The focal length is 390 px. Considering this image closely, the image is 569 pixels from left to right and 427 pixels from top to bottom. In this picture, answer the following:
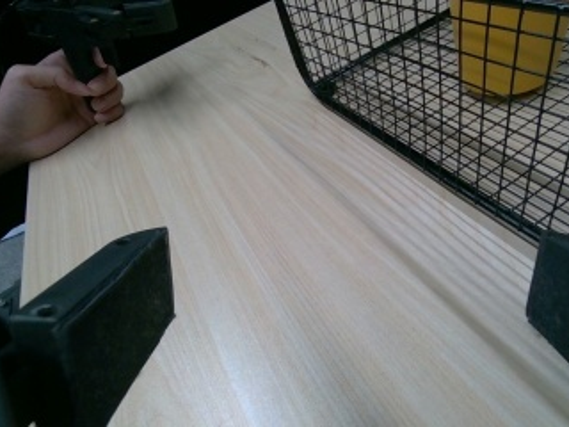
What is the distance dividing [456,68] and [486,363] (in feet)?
0.77

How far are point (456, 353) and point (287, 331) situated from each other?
0.08m

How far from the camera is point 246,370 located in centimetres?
18.1

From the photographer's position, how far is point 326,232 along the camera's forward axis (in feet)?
0.73

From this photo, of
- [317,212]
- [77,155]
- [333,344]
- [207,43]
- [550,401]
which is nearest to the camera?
[550,401]

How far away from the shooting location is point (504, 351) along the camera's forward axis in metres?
0.15

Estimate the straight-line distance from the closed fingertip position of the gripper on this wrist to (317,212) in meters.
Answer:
0.12

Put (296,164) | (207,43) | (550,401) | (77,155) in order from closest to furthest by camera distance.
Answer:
1. (550,401)
2. (296,164)
3. (77,155)
4. (207,43)

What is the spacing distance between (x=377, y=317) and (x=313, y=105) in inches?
7.92

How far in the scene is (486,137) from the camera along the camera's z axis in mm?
229

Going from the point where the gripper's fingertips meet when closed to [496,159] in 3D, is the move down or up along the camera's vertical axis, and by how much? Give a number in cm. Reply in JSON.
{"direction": "up", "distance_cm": 3.8}

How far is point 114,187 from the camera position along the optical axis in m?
0.33

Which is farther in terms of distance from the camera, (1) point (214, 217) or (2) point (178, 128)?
(2) point (178, 128)

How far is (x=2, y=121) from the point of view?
38.2 centimetres

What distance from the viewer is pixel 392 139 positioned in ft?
0.82

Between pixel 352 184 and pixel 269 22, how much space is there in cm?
34.6

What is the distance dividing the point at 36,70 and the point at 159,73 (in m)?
0.15

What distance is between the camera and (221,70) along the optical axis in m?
0.44

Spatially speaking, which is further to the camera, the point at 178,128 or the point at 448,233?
the point at 178,128

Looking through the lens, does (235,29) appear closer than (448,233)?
No

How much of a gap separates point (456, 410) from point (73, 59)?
412mm

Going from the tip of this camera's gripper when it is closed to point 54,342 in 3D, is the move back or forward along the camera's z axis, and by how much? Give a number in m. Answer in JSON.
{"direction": "back", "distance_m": 0.054}

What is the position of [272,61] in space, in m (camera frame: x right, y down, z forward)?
(-0.011, -0.161, 0.411)

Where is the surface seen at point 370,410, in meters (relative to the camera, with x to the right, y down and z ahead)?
(0.034, 0.078, 0.151)

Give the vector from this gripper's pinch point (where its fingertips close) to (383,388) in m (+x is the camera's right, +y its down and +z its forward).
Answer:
(0.024, 0.065, 0.043)

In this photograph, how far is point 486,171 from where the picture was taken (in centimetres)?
21.2

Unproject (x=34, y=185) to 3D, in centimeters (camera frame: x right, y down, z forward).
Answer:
(-23.8, -2.6, 38.5)
